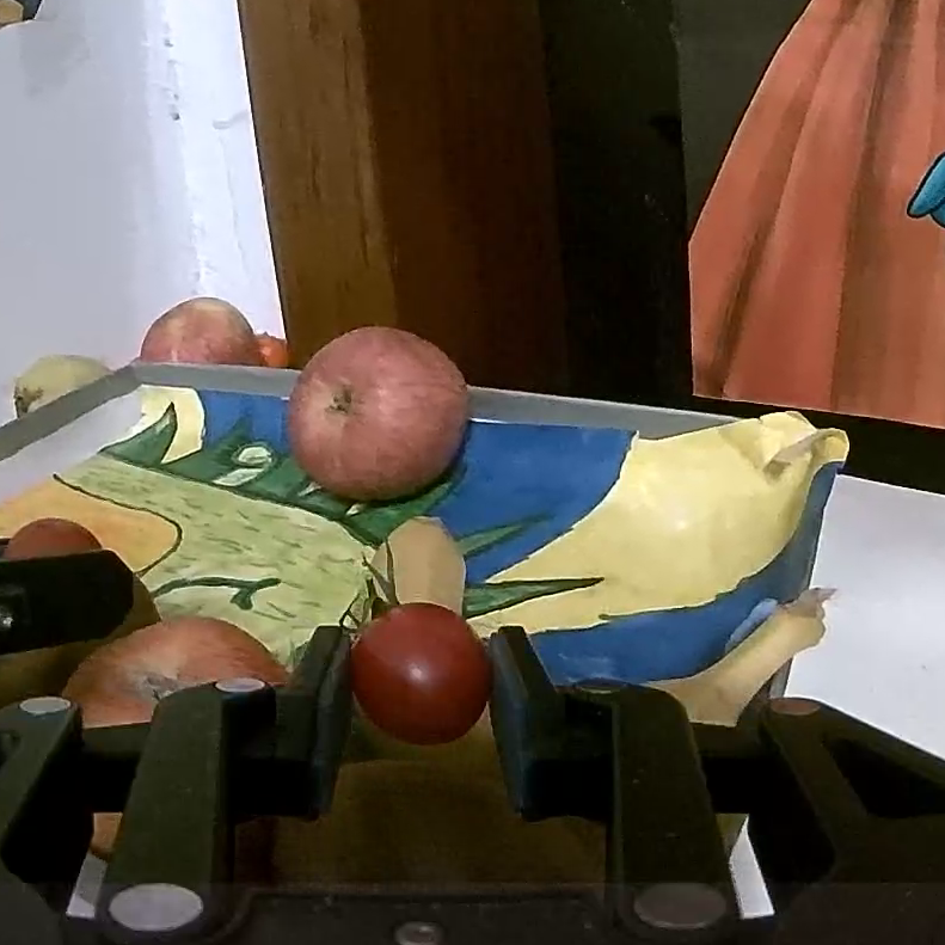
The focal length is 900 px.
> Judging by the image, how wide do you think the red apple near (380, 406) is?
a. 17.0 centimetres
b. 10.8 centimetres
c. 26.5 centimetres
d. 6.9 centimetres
d
